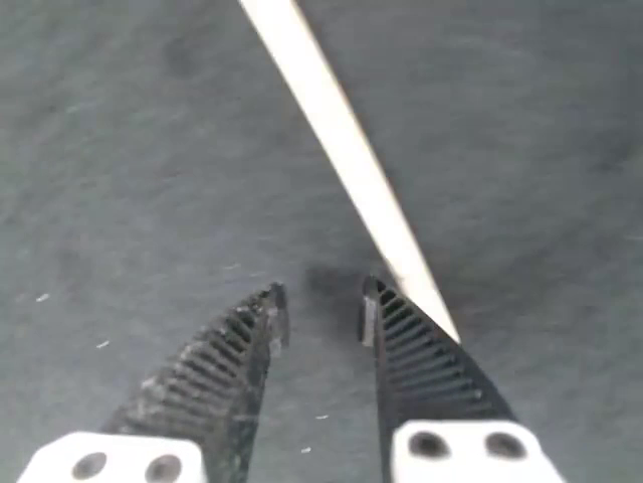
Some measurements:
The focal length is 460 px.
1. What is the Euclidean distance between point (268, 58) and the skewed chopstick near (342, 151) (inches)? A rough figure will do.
About 1 inch
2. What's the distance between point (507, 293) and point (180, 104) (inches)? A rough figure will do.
About 4 inches
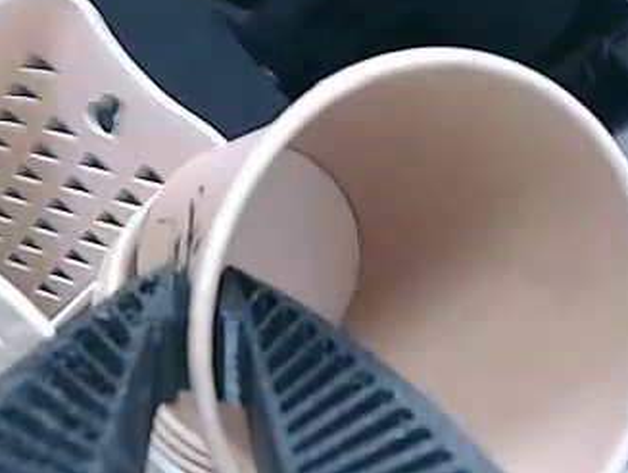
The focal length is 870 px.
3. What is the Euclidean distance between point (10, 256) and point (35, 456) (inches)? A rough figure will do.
About 11 inches
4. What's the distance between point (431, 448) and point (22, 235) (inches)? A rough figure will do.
About 11 inches
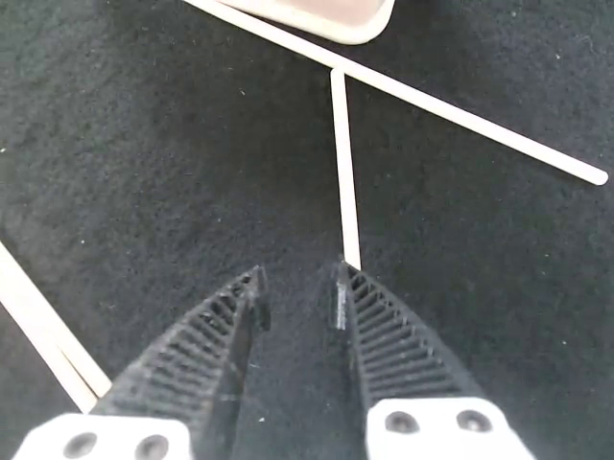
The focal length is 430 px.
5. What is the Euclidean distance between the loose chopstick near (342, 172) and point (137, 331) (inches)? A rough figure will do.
About 4 inches
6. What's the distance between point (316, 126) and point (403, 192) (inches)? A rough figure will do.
About 2 inches
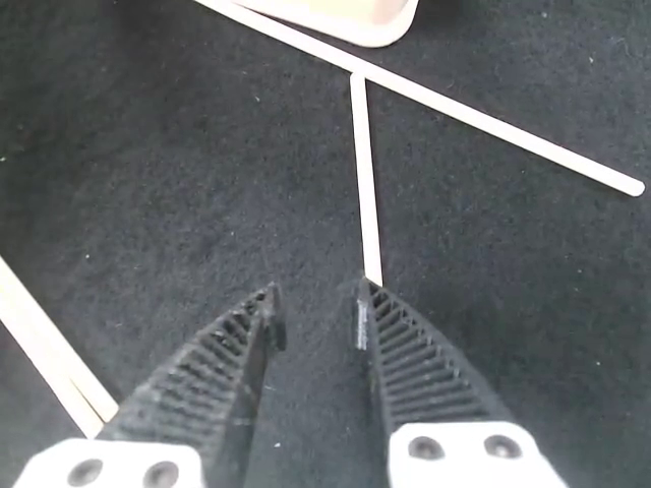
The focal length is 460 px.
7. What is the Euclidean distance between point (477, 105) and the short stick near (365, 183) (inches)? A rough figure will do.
About 2 inches
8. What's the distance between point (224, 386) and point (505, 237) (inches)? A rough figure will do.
About 5 inches
